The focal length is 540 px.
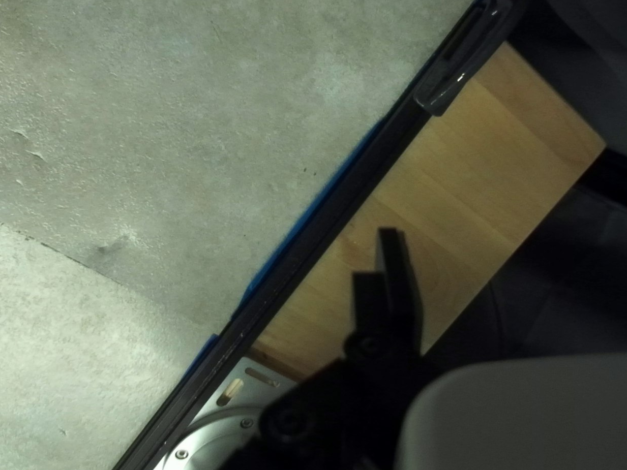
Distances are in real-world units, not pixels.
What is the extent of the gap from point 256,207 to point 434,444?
310 millimetres

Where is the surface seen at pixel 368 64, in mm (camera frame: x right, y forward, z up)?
(36, 348, 110)

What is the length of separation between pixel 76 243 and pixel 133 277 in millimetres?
43

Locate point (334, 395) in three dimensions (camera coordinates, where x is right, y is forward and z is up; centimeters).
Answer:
(0.4, 10.2, -3.0)

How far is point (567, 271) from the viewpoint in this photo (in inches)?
52.96

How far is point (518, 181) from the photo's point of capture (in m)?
0.40

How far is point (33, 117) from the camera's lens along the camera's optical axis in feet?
1.08

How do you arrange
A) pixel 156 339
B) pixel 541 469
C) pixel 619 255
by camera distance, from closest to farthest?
pixel 541 469, pixel 156 339, pixel 619 255

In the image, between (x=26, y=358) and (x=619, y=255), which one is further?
(x=619, y=255)

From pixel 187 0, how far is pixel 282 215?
14.7cm

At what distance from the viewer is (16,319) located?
14.74 inches

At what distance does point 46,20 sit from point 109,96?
0.05 meters

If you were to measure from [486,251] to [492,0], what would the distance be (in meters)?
0.18

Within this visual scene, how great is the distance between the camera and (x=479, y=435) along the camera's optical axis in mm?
71

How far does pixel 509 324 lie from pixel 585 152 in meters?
1.04

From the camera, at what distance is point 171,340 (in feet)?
1.31

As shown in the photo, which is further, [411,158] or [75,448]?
[75,448]

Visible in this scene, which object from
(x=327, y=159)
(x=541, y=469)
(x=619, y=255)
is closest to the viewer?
(x=541, y=469)

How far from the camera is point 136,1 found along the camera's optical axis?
1.028 ft

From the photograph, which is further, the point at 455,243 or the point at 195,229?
the point at 455,243

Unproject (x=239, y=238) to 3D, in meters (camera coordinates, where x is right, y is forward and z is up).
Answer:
(-0.051, 0.379, -0.002)

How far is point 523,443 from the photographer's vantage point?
6.9 centimetres

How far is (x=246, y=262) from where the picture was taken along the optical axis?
38.6 centimetres
